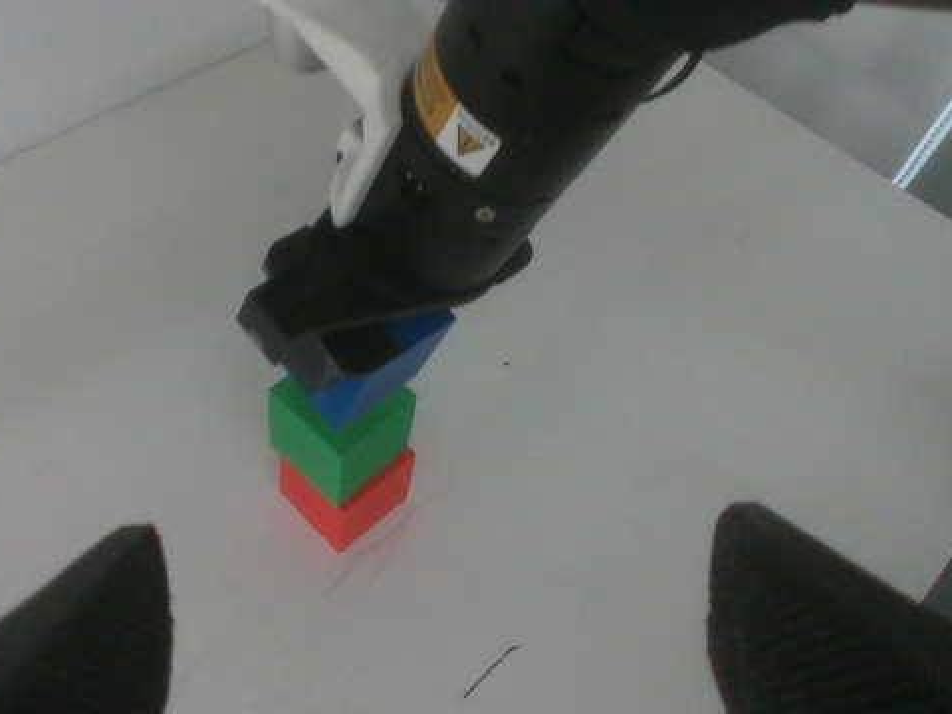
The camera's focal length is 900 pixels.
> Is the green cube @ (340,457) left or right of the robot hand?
Left
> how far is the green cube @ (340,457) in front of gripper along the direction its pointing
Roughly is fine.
About 10 inches
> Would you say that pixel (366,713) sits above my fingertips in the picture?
No
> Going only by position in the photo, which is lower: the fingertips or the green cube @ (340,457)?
The fingertips
